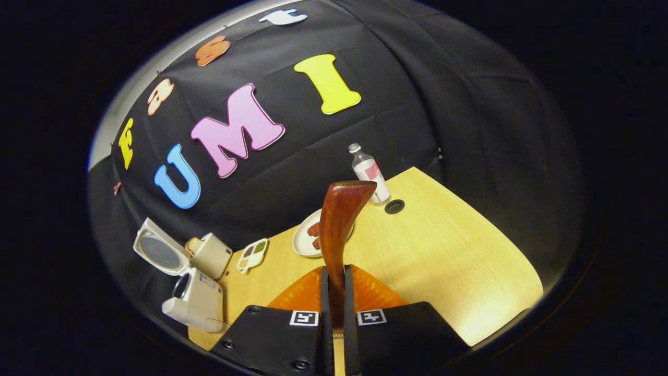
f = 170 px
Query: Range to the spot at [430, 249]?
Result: 250 millimetres
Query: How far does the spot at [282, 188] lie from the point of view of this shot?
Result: 639 millimetres
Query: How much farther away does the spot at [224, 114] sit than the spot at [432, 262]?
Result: 259 millimetres
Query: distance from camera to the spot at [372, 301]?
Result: 77 millimetres
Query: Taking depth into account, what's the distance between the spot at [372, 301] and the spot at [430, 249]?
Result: 234 millimetres
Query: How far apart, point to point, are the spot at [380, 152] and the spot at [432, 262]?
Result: 509 millimetres
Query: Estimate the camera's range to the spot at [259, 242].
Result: 599 millimetres
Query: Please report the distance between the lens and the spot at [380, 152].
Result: 627 millimetres
